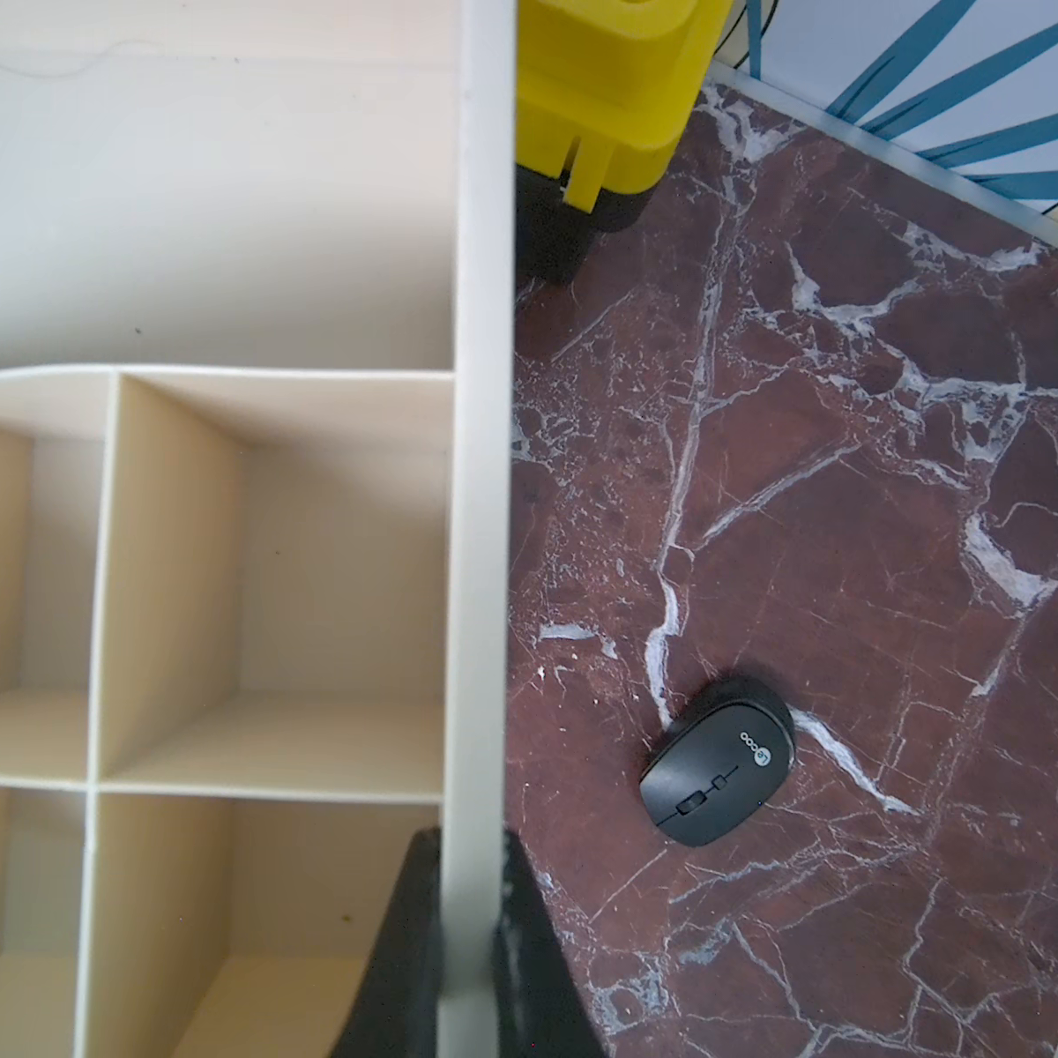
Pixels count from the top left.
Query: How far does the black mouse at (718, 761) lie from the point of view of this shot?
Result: 13.2 inches
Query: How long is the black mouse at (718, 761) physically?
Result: 3.9 inches
